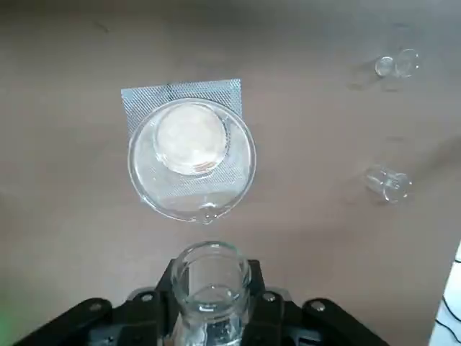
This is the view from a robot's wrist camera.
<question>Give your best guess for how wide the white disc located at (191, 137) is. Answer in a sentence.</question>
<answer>The estimated width of the white disc located at (191, 137) is 77 millimeters.</answer>
